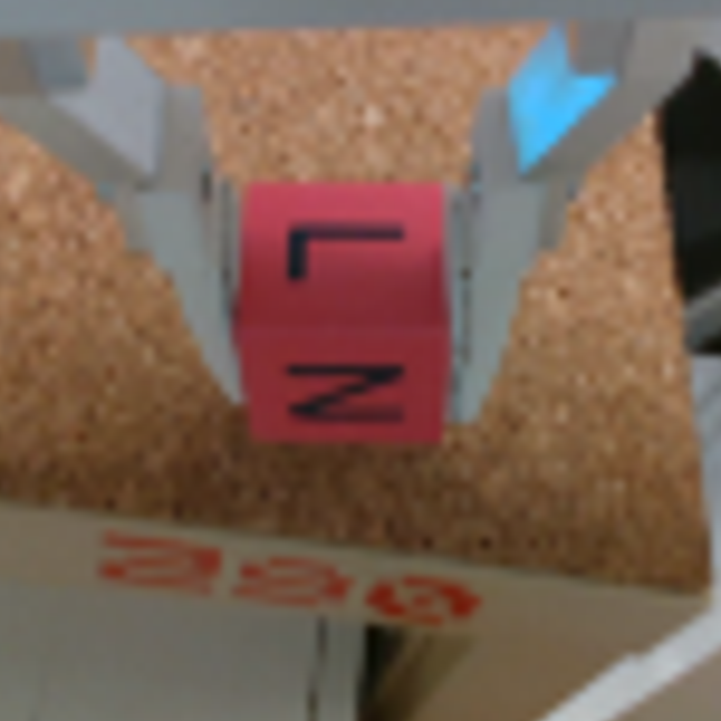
Question: How much distance separates the camera from the point at (x=543, y=504)? Answer in inches. A rough figure will do.
Answer: 8

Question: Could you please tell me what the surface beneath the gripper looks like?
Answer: It is a speckled brown surface that looks like cork.

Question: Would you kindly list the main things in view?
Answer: Gripper fingers, a lettered block, a speckled brown board, a pale edge with red markings

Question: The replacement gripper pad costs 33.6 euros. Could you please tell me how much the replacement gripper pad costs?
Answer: 33.6 euros

Question: Okay, the point at (x=379, y=72) versus the point at (x=197, y=533): which one's closer to the camera?
Answer: point at (x=197, y=533)

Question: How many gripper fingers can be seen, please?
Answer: Two gripper fingers can be seen.

Question: how far away is the pink block located at (x=341, y=312) from the camera in this shot
Answer in inches. A rough figure will do.
Answer: 7

